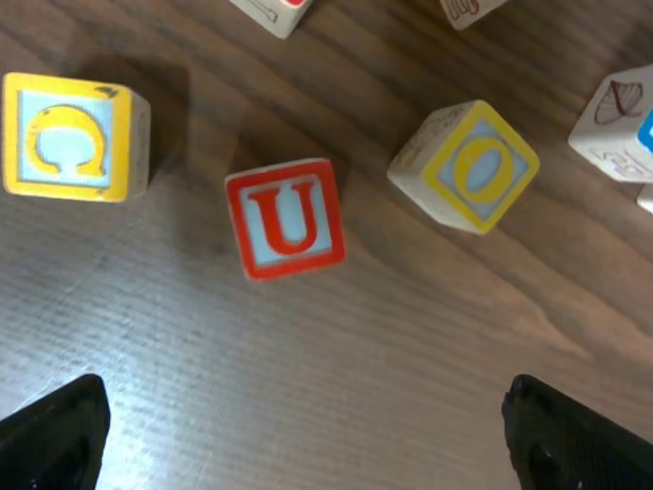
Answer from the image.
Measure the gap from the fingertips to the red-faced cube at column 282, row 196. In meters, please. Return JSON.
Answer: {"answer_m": 0.054}
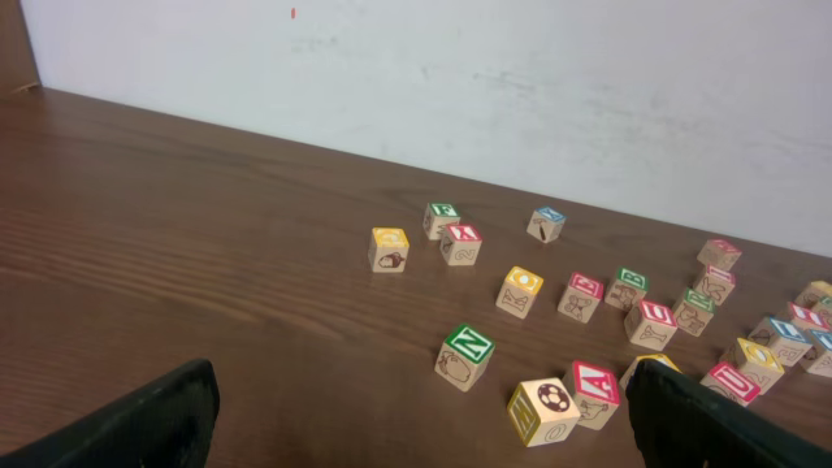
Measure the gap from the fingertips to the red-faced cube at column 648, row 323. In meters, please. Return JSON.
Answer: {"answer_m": 0.340}
